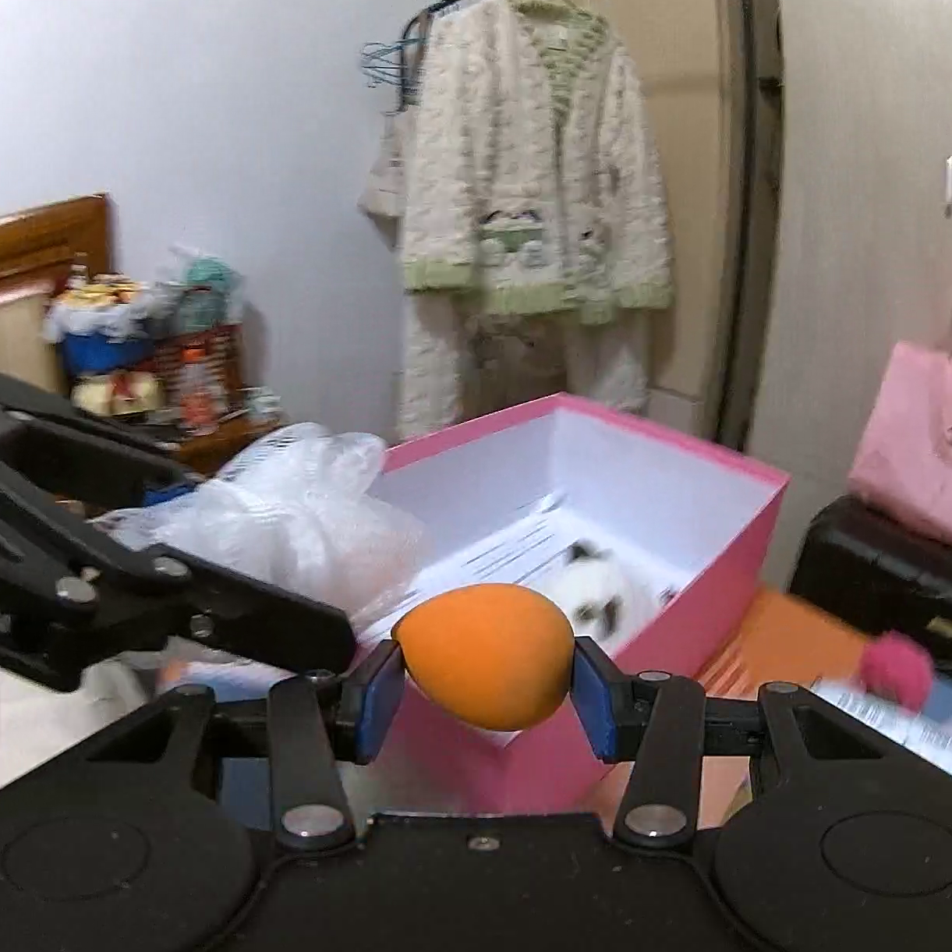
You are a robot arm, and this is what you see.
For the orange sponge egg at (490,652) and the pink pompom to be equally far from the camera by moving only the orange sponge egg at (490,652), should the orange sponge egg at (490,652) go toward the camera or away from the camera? away from the camera
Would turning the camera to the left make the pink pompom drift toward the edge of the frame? yes
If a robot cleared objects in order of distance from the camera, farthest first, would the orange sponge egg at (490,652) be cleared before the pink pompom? no
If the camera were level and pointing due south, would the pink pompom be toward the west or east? west
